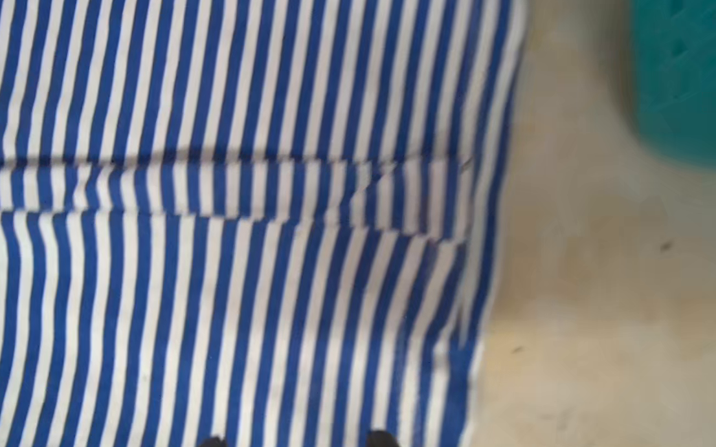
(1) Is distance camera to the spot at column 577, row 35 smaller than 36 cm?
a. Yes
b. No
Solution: a.
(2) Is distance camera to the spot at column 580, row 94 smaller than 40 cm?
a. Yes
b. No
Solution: a.
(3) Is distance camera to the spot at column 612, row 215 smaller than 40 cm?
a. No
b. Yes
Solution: b.
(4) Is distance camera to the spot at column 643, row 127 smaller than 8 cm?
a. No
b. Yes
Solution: a.
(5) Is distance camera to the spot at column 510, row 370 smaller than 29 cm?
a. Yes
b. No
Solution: a.
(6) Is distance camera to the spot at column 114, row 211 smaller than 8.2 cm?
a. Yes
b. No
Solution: b.
